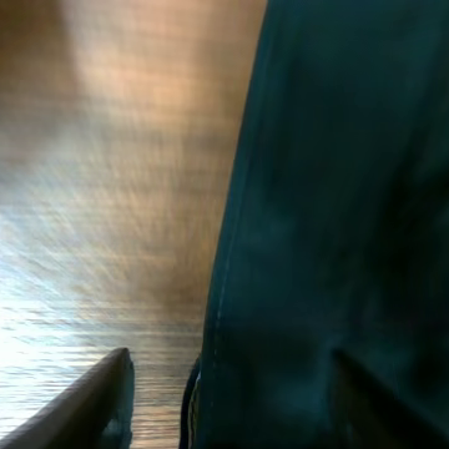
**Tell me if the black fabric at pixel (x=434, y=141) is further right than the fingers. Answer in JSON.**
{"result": true}

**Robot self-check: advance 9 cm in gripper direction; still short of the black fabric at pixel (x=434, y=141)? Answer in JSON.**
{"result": false}

